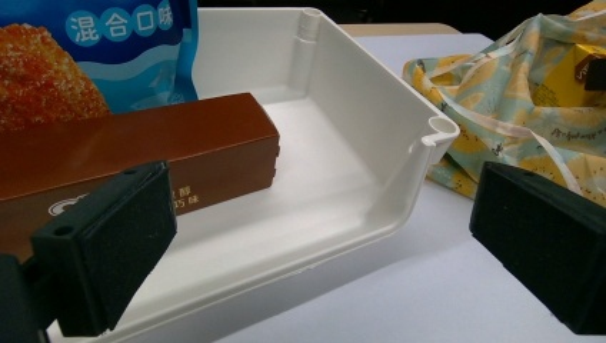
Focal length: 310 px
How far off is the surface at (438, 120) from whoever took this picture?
19.1cm

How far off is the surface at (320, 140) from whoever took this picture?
28.4cm

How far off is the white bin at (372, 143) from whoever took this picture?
25.2cm

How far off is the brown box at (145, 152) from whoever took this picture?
17.0cm

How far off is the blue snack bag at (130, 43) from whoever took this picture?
17.3cm

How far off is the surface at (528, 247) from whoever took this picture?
7.5cm

